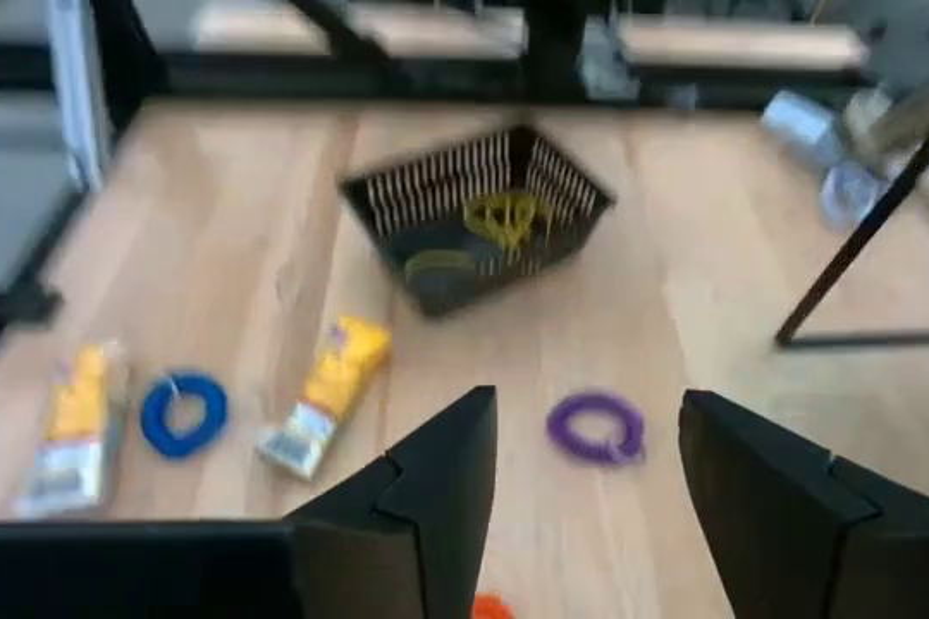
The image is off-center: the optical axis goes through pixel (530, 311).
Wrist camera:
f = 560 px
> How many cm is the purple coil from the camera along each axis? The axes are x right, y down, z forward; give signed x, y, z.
3.3, 5.3, 32.9
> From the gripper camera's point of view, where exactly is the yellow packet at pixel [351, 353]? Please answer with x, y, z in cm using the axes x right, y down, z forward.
-10.1, 2.3, 31.3
